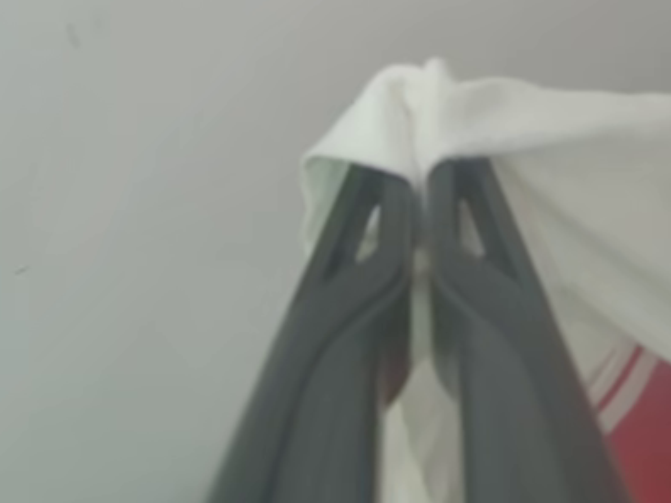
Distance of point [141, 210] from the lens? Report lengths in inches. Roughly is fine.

18 in

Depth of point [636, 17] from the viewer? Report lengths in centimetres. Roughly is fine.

50 cm

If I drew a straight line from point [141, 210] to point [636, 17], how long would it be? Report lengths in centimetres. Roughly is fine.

32 cm

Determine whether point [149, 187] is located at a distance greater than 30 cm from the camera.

yes

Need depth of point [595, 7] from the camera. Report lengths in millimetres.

484 mm

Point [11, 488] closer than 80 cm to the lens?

yes

